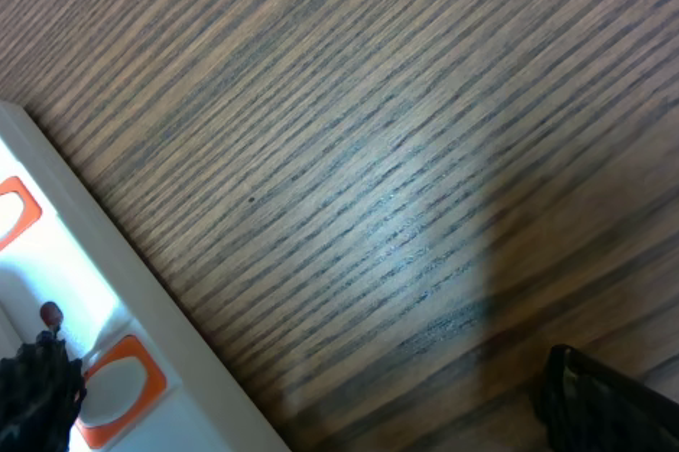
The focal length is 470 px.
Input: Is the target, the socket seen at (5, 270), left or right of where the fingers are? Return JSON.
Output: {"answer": "left"}
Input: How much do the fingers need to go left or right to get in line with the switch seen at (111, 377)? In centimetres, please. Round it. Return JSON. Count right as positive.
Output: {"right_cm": -5}
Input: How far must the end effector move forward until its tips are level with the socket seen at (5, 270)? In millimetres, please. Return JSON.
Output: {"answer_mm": 25}
